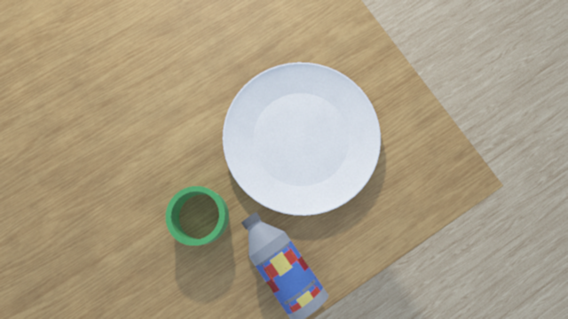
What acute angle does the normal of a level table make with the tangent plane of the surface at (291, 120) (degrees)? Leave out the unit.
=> 90
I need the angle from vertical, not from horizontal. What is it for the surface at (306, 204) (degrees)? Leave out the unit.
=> 68
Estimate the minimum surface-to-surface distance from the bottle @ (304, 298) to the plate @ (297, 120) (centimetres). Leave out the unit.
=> 1.8
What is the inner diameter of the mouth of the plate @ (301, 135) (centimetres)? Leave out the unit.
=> 26.6
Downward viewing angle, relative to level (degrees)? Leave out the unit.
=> 79
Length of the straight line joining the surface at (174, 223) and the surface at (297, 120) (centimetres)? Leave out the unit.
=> 27.4
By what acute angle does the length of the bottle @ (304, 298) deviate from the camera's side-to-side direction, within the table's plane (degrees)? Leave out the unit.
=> 55
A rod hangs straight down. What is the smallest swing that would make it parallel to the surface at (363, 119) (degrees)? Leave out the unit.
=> 69
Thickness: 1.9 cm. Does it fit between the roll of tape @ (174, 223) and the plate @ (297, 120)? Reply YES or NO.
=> YES
